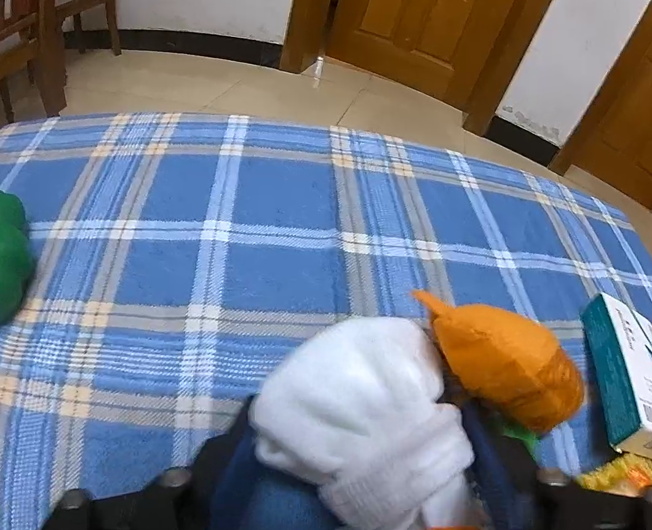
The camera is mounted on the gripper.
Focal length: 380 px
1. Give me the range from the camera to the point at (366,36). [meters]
It's roughly 1.6 m from the lens.
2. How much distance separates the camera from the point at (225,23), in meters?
Estimated at 1.5 m.
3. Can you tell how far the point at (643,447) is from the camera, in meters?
Depth: 0.1 m.
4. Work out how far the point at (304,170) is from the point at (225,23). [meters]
Roughly 1.8 m in a straight line.
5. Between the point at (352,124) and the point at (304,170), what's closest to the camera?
Should be the point at (304,170).
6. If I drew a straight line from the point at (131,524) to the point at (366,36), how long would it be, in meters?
I get 2.0 m.
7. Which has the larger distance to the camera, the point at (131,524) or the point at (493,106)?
Probably the point at (493,106).
